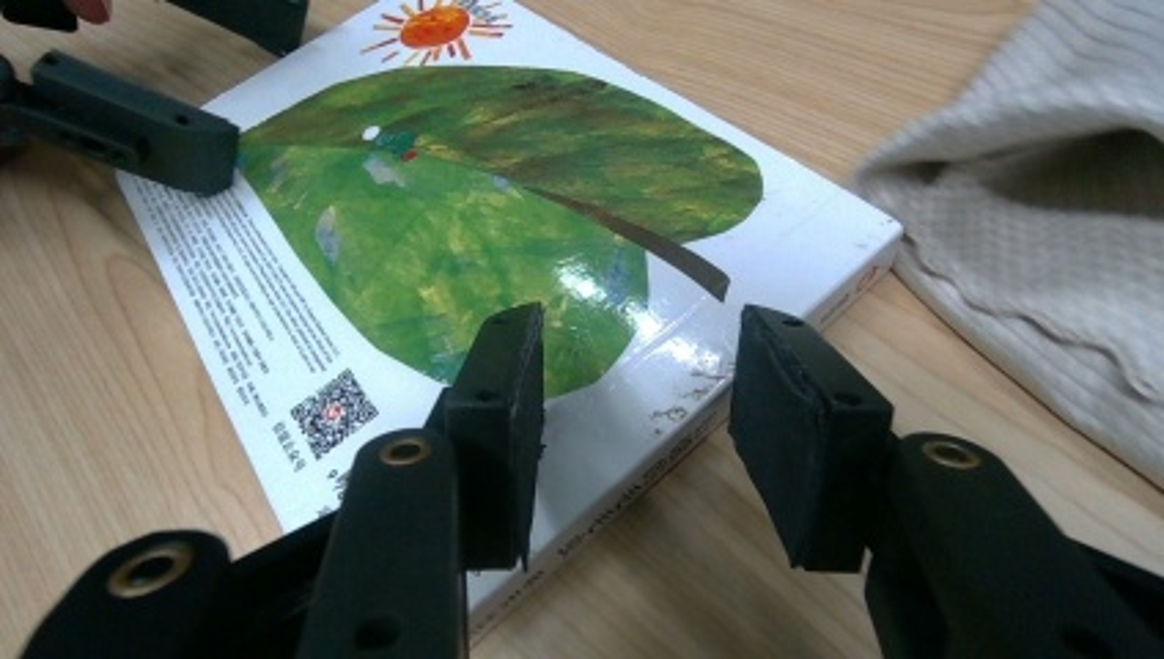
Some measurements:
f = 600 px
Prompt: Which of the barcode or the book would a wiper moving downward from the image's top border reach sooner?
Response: the book

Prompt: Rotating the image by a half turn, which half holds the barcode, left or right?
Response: right

